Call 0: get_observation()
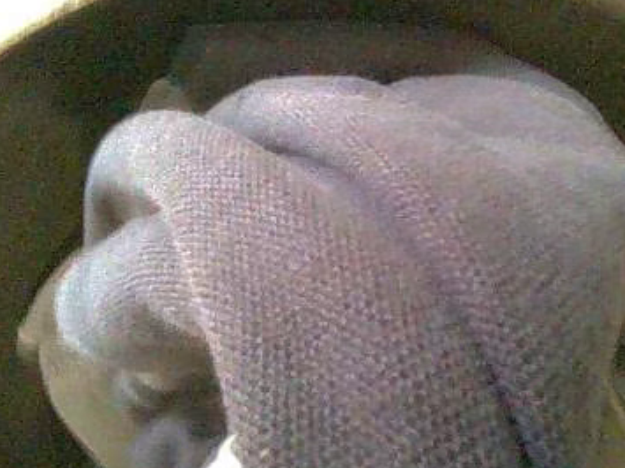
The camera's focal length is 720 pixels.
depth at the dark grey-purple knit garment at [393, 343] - 5.7 cm
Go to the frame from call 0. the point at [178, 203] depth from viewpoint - 6.9 cm
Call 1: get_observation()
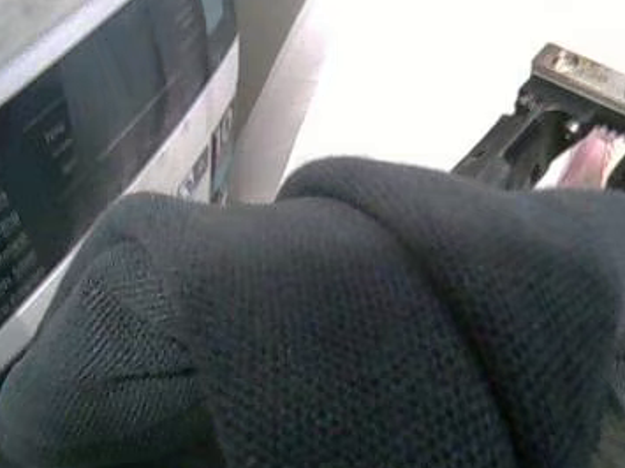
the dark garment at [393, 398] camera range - 5.7 cm
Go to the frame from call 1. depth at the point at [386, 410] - 5.7 cm
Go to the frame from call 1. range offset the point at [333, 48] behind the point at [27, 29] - 20.0 cm
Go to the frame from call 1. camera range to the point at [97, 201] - 34.7 cm
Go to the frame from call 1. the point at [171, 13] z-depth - 35.4 cm
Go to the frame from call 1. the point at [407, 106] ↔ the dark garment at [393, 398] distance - 41.5 cm
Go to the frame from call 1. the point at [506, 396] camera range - 5.7 cm
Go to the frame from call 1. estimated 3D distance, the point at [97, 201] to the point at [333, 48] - 18.4 cm
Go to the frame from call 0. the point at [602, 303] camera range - 6.2 cm
